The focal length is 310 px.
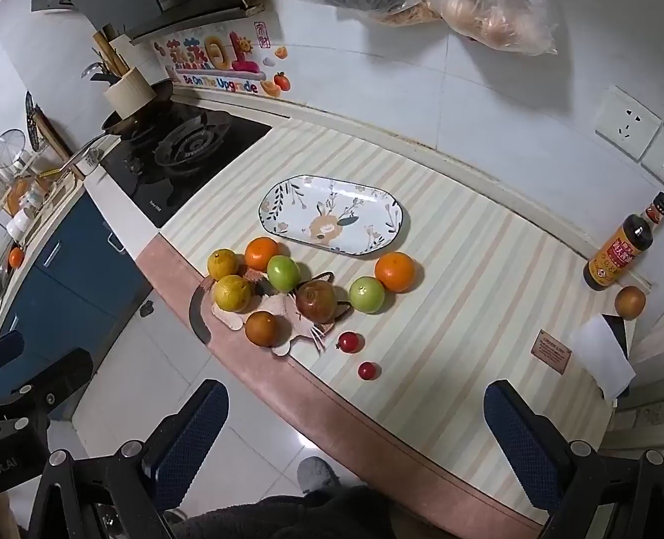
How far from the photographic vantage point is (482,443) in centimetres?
35.8

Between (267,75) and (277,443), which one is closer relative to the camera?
(267,75)

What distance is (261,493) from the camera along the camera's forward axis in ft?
3.258

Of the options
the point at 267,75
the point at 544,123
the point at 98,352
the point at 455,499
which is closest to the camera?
the point at 455,499

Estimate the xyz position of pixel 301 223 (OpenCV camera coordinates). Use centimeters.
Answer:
(-5.9, -8.9, 59.0)

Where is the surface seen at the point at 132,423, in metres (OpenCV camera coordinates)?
(-1.053, 0.757, 1.194)

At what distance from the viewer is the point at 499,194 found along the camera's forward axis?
0.546 meters

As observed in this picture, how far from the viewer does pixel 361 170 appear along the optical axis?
650 mm

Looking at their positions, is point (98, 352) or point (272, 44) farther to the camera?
point (98, 352)

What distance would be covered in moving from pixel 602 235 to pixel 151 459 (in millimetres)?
675

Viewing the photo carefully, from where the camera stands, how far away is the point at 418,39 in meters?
0.405

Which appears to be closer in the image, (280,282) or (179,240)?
(280,282)

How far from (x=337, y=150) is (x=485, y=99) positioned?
36.7cm

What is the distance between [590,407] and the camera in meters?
0.339

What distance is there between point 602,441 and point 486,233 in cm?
45.0

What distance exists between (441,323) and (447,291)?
59 millimetres

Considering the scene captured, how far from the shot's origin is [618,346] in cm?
35.8

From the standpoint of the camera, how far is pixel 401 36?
1.375 feet

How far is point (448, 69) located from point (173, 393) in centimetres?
157.3

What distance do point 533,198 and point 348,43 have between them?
1.579 ft

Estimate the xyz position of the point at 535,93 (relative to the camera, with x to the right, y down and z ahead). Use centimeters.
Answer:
(30.4, -28.3, 34.2)

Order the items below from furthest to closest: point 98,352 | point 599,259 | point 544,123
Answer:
1. point 98,352
2. point 599,259
3. point 544,123

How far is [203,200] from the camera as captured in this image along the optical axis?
0.685 metres
